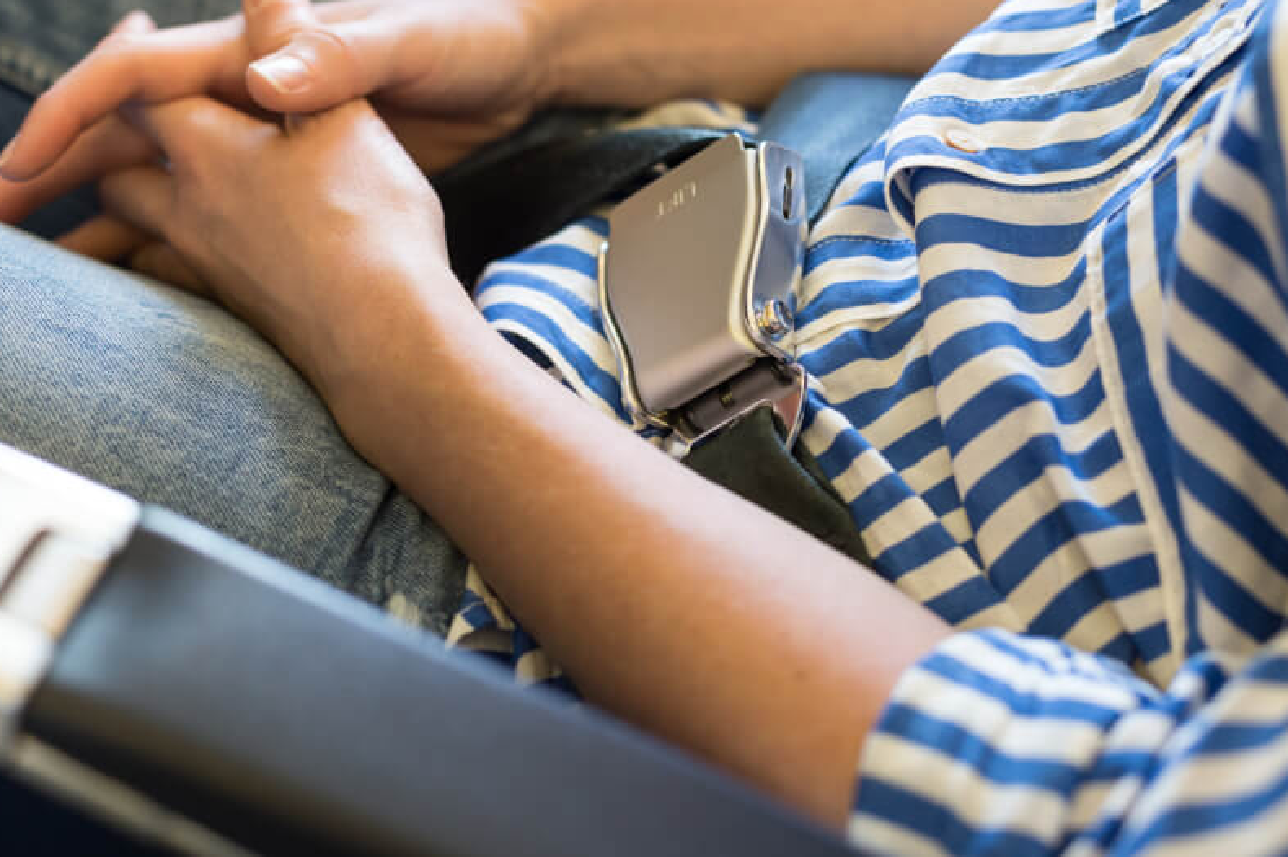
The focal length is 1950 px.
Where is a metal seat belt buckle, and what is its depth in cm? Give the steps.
Pixel: (708, 292)
Endpoints: (682, 455), (729, 136)
Size in the image = √((729 − 682)² + (455 − 136)²) = 322 px
True size ≈ 7.2 cm
Distance from the camera = focal length × true size / size in the image = 1950 × 7.2 / 322 = 43.6 cm
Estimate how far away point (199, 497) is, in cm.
39.9
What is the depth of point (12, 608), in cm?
31.0
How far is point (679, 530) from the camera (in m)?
0.389
